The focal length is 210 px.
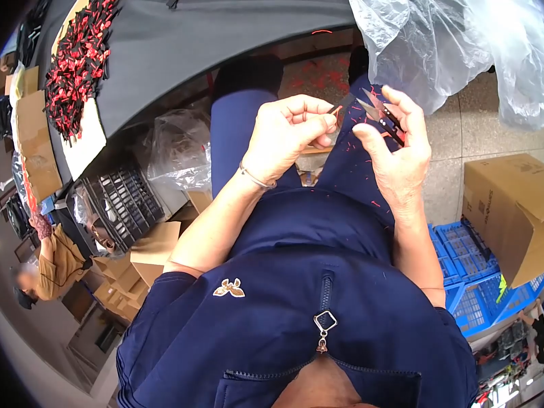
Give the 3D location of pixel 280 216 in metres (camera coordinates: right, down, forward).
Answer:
(0.013, 0.018, 0.307)

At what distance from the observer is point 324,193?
33.2cm

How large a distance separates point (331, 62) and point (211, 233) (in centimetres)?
87.2

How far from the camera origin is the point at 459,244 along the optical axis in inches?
32.04

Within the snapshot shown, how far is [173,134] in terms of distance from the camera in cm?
72.1

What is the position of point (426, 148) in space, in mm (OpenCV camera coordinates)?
(154, -55, 162)

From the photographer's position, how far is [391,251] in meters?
0.30

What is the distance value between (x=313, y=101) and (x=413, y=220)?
0.19m

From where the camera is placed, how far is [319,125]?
0.20 m

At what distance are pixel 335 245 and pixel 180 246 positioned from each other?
0.737 feet

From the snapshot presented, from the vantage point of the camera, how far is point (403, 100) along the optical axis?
160 mm

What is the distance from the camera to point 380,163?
19.3cm

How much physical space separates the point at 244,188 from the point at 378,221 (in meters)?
0.23

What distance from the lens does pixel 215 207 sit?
0.857 feet

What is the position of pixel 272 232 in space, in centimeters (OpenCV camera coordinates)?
(0.1, 4.0, 29.3)

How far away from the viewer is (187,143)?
77.9cm

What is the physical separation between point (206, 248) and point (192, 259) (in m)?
0.03

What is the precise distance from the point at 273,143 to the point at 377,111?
118 millimetres
